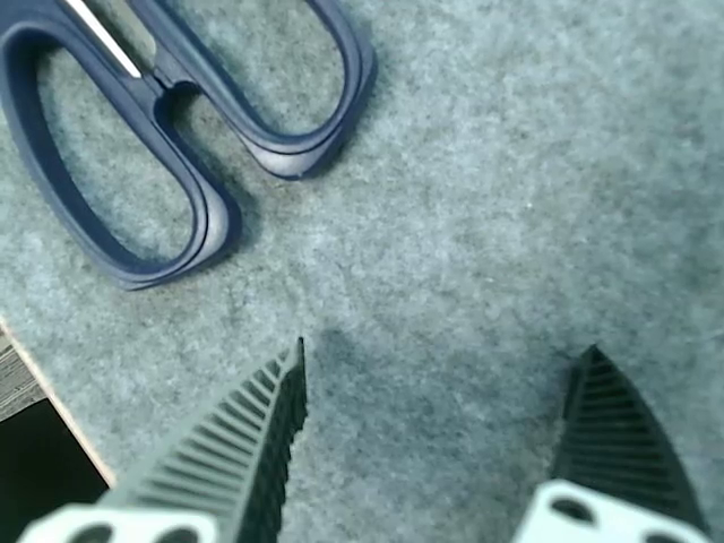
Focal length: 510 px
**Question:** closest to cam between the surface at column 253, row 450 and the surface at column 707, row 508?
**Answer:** The surface at column 253, row 450.

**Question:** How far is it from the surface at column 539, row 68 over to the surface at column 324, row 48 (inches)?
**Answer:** Approx. 1.8 inches.

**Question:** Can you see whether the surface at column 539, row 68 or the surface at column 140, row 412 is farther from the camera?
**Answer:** The surface at column 140, row 412.

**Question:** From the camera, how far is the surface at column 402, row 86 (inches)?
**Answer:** Approx. 4.3 inches.

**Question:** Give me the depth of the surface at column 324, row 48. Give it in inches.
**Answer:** Approx. 4.3 inches.

